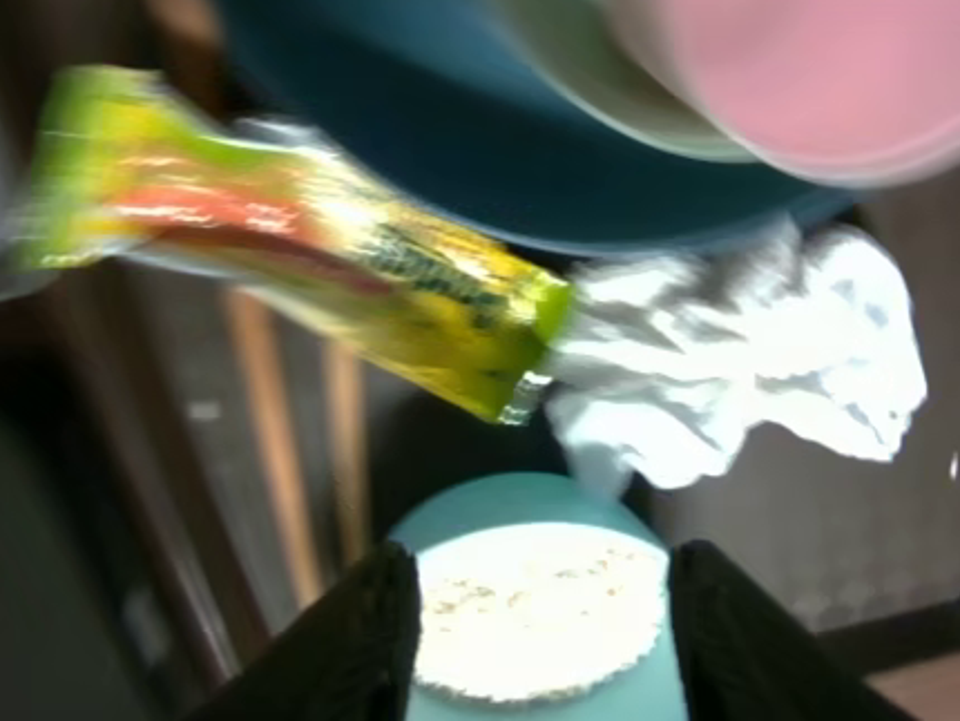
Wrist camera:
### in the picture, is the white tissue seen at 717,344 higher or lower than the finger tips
higher

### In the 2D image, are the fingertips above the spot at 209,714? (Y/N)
Y

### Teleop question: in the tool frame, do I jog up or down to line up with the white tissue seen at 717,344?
down

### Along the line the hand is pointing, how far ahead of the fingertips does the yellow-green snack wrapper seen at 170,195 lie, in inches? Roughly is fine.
4 inches

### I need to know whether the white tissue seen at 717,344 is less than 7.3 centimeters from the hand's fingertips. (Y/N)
N

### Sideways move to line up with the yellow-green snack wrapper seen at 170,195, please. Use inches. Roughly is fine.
left: 4 inches

